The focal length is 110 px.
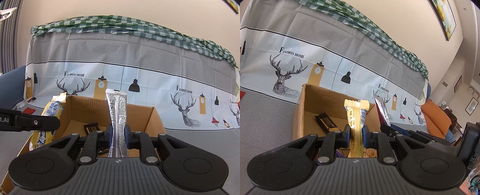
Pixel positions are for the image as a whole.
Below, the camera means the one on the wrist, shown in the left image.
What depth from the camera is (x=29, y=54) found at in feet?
1.460

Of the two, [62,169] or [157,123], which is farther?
[157,123]

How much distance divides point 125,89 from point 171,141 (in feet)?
1.598

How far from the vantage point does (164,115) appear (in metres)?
0.525

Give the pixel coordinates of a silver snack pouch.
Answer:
[117, 114]

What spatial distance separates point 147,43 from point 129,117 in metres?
0.408

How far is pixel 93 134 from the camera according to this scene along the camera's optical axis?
9.2 cm

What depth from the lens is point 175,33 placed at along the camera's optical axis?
51.9cm

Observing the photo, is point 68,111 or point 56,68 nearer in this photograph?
point 68,111

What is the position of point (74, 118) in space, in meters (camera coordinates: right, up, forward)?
(-0.154, -0.063, 0.372)

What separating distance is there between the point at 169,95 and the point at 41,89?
0.707 m

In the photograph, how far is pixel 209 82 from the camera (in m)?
0.558

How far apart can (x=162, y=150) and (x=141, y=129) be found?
313 mm

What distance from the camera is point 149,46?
1.714 feet

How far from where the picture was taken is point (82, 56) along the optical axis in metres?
0.526

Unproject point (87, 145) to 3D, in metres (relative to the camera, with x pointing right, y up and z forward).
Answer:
(-0.021, -0.032, 0.072)

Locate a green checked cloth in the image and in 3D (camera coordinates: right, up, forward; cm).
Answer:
(120, 25), at (0.8, 38.4, 48.4)

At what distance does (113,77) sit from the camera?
1.799 ft

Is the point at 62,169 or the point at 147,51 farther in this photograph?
the point at 147,51

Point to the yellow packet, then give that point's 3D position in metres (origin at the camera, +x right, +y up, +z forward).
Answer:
(51, 109), at (-0.094, -0.013, 0.137)
